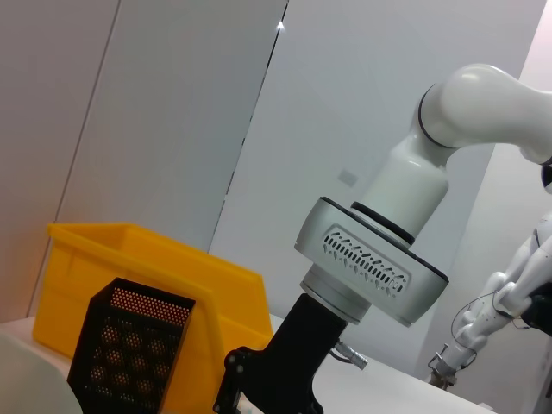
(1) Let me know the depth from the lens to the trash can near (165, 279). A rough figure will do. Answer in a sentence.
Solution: From the viewpoint of this photo, the trash can near (165, 279) is 18 in away.
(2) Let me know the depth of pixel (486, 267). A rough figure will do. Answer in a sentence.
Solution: From the viewpoint of this photo, pixel (486, 267) is 96 in away.
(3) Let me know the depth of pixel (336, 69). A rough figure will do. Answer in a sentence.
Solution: From the viewpoint of this photo, pixel (336, 69) is 35 in away.
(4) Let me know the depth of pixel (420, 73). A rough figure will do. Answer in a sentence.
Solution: From the viewpoint of this photo, pixel (420, 73) is 34 in away.
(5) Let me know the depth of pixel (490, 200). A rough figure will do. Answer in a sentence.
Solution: From the viewpoint of this photo, pixel (490, 200) is 96 in away.
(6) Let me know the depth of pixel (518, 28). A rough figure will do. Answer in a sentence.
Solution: From the viewpoint of this photo, pixel (518, 28) is 32 in away.
